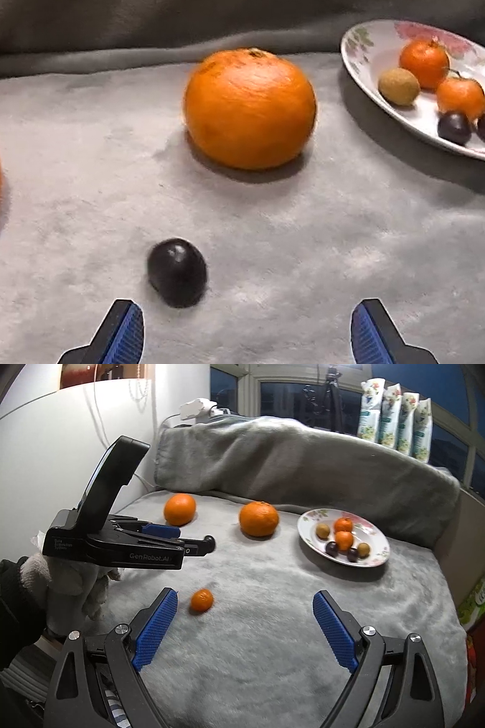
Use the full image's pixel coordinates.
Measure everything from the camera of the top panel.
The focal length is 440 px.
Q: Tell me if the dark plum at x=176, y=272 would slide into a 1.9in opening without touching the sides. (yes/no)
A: yes
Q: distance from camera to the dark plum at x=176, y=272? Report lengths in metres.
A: The camera is 0.172m from the dark plum at x=176, y=272.
